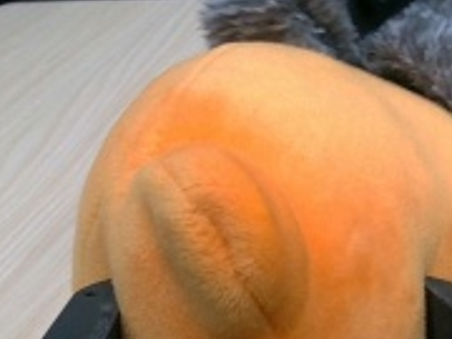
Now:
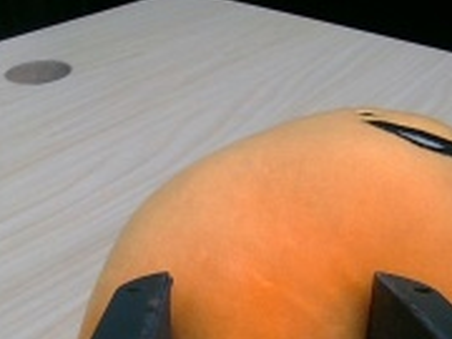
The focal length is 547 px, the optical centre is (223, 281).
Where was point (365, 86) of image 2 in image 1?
[188, 55]
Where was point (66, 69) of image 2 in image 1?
out of view
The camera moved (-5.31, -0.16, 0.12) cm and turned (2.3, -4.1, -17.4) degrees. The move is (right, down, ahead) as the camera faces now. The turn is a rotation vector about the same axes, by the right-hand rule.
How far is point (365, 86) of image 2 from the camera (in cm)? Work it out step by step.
In image 1: (188, 55)
Lens distortion: small
With the camera's turn undone = (188, 55) rotated by (-2.3, 4.1, 17.4) degrees = (292, 85)
Parallax in x = 292 - 365 = -73 px
Pixels from centre = 292 - 223 = 69 px
Depth = (focal length · move right - pixels from centre · move ahead) / parallax = (547 · (-5.31) - 69 · 0.12) / (-73) = (-2904.57 - 8.28) / (-73) = -2912.85 / (-73) = 39.9 cm
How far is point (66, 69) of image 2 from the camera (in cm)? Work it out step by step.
In image 1: out of view, so can't triangulate
Depth ≈ 42.2 cm
